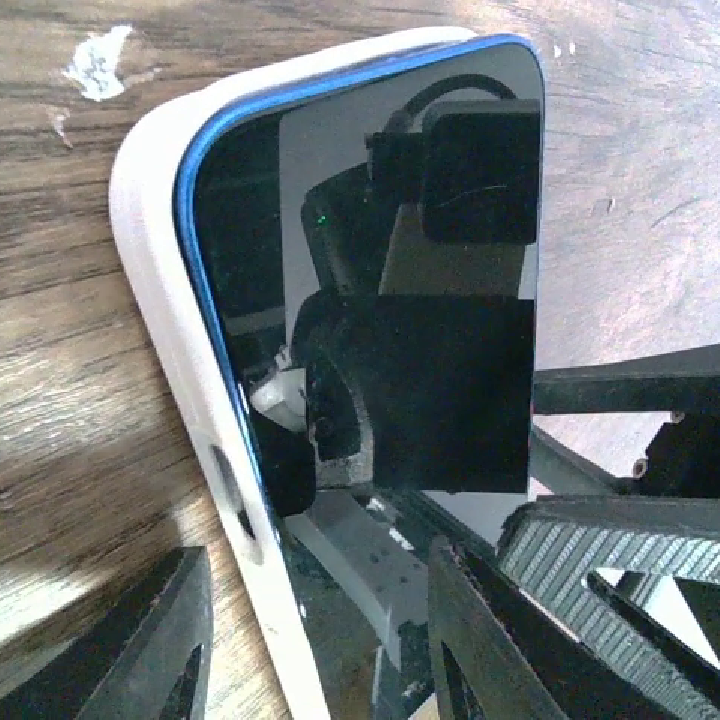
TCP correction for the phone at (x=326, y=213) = Right by 0.1 cm and up by 5.6 cm.
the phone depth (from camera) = 8.3 cm.
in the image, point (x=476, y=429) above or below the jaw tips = Above.
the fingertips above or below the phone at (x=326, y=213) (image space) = Below.
